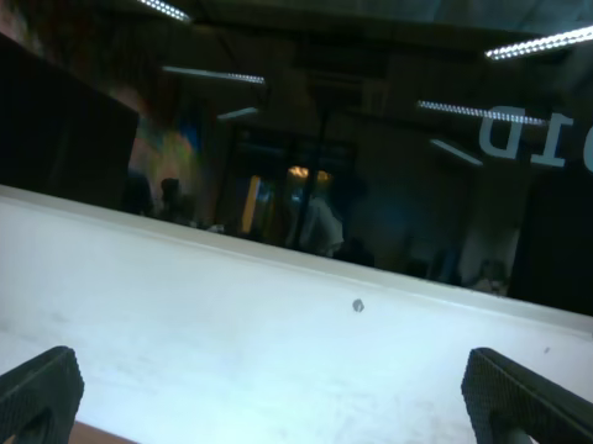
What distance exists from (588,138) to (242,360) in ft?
2.154

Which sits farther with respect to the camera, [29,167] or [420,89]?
[29,167]

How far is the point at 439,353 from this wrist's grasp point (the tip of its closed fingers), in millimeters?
596

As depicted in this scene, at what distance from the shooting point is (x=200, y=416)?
26.33 inches

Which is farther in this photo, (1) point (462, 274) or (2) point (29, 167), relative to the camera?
(2) point (29, 167)

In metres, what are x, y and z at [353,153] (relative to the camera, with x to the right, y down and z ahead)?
(0.098, -0.118, 0.699)

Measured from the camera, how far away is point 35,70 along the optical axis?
0.795 metres

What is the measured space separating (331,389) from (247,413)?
14.7cm

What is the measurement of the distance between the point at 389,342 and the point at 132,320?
44.2 cm

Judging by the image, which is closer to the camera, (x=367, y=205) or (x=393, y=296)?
(x=393, y=296)

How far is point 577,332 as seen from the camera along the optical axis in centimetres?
60.6

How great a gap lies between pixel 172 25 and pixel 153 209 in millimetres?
360

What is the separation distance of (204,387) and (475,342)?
0.439 meters

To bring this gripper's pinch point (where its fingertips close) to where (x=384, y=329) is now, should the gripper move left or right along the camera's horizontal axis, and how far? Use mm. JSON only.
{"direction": "right", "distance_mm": 143}

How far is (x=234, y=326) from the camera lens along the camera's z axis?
67.2cm

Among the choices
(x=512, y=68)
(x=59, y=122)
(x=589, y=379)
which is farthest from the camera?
(x=59, y=122)

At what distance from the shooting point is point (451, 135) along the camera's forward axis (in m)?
0.680

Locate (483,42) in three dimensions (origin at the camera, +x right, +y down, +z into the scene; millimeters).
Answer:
(310, -298, 679)

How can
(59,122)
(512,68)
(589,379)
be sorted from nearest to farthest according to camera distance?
(589,379)
(512,68)
(59,122)

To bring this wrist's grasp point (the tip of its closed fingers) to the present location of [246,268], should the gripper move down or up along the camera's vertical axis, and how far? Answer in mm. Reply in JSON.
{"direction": "down", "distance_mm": 44}

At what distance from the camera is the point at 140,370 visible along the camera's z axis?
69.0cm

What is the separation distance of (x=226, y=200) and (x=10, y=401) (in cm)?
66.2

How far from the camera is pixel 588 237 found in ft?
2.102

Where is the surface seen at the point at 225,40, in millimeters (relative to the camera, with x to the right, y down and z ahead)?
(-134, -342, 743)

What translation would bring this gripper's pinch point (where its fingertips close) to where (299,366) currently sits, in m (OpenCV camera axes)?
(0.010, 0.201, 0.557)

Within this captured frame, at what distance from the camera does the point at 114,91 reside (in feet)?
2.520

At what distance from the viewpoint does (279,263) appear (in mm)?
670
